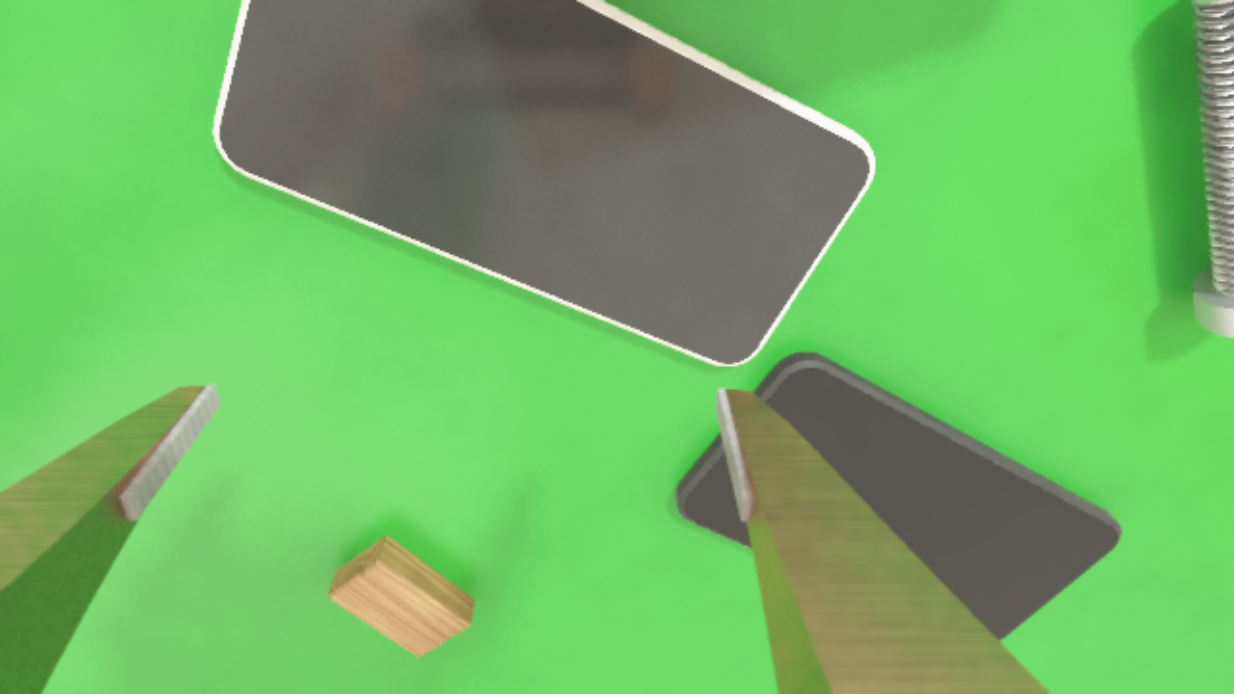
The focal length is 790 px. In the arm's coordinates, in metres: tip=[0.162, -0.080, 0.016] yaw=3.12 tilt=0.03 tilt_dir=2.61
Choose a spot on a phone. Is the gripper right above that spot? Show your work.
Phone: at (550, 155)
Going straight down, the gripper lands at: (507, 205)
Gap right in the image ≈ 0.012 m
Gap up in the image ≈ 0.013 m
Image right, in the arm's axes = (cos(yaw), sin(yaw)) = (cos(3.12), sin(3.12)) = (-1.000, 0.022)
Image up, in the arm's axes = (-sin(yaw), cos(yaw)) = (-0.022, -1.000)
Move = gap right × image right + gap up × image up = 0.012 × (-1.000, 0.022) + 0.013 × (-0.022, -1.000) = (-0.012, -0.013) m
Goal = tip + move = (0.162, -0.080) + (-0.012, -0.013) = (0.150, -0.093) m
Distance to move = √((-0.012)² + (-0.013)²) = 0.018 m
Lined up (within 0.02 m)? 0.018 < 0.02, so yes
